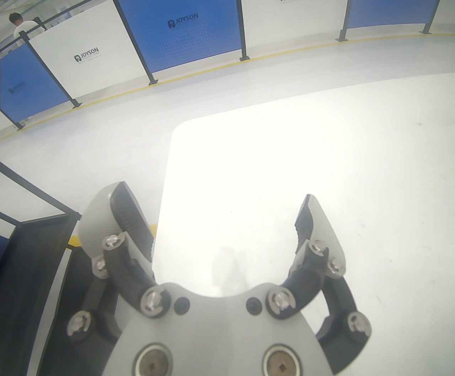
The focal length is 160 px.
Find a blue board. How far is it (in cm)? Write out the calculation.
Location: (172, 33)
Edges: (134, 36), (239, 36)
Apparent span = 239 − 134 = 105 px
Real span ≈ 128.7 cm
Depth = focal length × real span / apparent span = 160 × 128.7 / 105 = 196.1 cm
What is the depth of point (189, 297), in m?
0.06
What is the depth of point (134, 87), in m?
2.41
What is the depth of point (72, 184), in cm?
150.5
